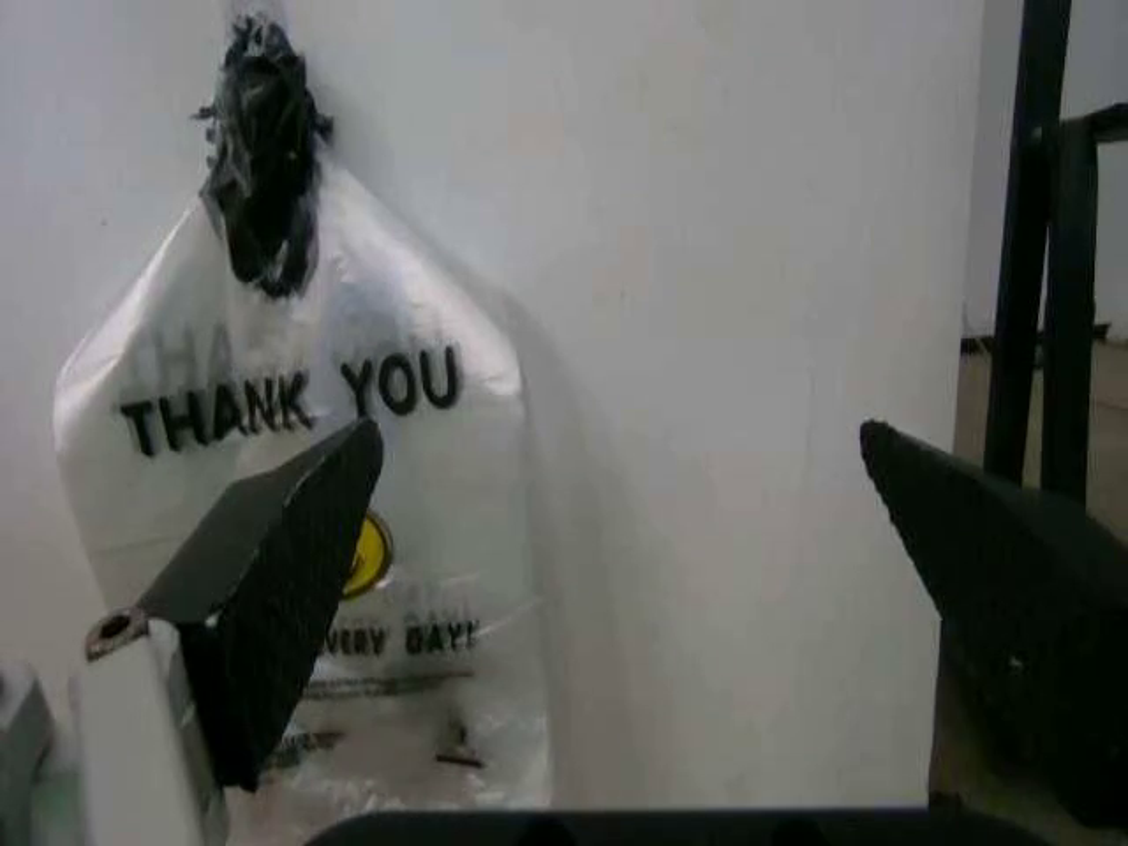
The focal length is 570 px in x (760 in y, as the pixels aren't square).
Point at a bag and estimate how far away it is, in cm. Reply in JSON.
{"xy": [288, 312], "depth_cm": 38.9}
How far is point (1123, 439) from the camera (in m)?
1.336
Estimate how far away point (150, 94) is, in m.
0.389
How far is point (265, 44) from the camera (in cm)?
36.7
